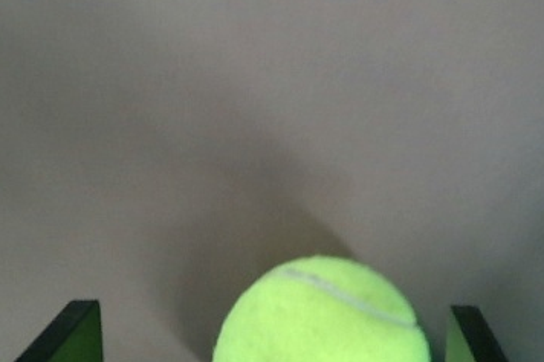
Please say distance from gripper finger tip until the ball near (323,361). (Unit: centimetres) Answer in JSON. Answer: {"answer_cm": 1.8}
